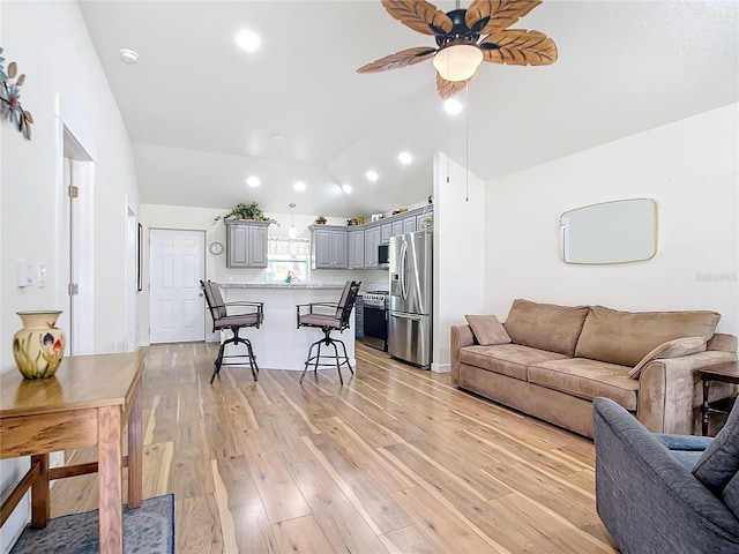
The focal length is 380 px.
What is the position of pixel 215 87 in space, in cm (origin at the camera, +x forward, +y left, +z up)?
(390, 159, 196)

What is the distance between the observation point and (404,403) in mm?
3545

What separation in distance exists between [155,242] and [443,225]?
514 cm

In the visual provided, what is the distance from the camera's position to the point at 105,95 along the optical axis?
3.61 metres

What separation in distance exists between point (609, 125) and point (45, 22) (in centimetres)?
415

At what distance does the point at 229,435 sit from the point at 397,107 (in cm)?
384

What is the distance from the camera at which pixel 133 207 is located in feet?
17.7

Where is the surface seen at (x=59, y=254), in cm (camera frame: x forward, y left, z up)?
(227, 187, 14)

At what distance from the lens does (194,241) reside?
6.98 metres

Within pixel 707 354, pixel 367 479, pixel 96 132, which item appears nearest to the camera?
pixel 367 479

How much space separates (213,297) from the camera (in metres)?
4.19

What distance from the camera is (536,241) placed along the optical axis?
4.38 meters

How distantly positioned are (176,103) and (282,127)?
125 cm

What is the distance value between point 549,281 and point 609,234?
0.80m

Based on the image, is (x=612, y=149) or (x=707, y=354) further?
(x=612, y=149)

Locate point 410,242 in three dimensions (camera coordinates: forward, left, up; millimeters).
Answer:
(5172, -562, 467)

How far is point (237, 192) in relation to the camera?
6848mm

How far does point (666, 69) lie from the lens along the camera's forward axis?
278 centimetres

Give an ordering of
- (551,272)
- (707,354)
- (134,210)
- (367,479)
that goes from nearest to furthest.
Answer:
(367,479) < (707,354) < (551,272) < (134,210)

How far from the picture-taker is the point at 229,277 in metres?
7.16

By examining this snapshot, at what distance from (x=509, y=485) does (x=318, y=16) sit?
3459 mm

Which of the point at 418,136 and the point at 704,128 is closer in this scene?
the point at 704,128

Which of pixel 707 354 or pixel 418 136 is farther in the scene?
pixel 418 136
